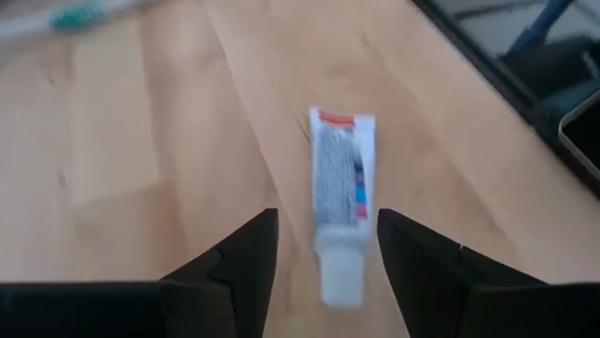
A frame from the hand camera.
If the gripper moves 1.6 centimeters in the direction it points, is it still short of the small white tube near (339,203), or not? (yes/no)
yes

